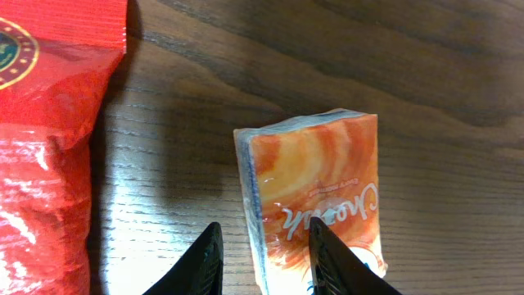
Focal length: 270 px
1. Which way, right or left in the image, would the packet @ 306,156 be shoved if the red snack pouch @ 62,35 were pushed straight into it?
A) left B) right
B
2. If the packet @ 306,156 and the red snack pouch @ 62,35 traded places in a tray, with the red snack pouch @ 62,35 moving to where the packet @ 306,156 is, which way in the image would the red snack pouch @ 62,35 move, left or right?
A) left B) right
B
